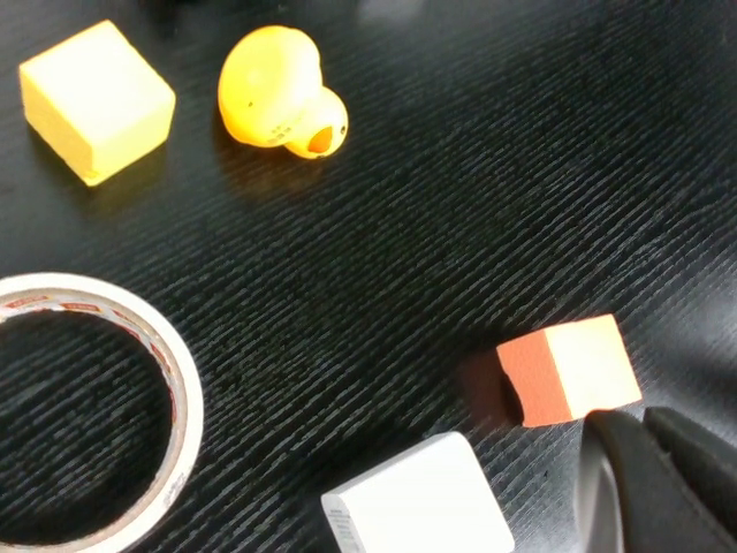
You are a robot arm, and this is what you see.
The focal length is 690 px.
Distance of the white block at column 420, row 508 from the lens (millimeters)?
239

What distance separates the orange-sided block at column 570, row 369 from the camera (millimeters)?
277

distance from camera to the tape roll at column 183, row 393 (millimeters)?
237

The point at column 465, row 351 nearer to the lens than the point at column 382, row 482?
no

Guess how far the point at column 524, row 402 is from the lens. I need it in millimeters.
297

